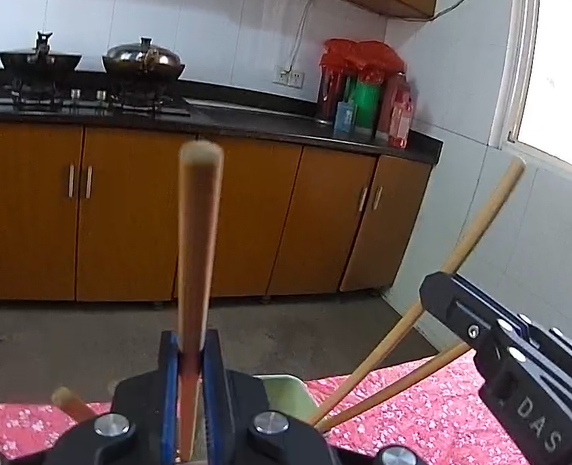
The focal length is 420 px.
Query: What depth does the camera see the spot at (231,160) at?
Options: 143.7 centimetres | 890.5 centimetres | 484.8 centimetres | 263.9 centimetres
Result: 143.7 centimetres
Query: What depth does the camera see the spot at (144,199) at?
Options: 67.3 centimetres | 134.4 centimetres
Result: 134.4 centimetres
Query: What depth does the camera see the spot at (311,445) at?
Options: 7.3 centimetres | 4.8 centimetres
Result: 7.3 centimetres
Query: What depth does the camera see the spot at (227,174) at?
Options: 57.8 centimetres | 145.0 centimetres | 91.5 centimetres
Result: 145.0 centimetres
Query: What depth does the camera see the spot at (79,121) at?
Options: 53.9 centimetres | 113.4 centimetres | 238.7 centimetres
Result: 113.4 centimetres
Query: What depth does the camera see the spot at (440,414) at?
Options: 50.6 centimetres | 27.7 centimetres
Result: 50.6 centimetres
